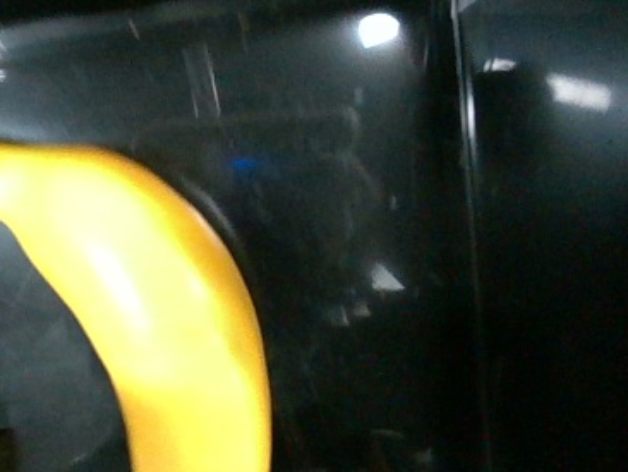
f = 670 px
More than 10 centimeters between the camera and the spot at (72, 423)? Yep.
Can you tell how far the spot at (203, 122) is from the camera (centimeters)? The camera is 17.2 centimeters from the spot at (203, 122).
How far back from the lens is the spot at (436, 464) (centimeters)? 19.2 centimeters, roughly.
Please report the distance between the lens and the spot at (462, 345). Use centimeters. Roughly 18.7 centimeters.
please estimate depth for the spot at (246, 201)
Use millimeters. The spot at (246, 201) sits about 176 millimeters away.
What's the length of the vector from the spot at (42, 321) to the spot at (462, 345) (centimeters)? Close to 11.6 centimeters.
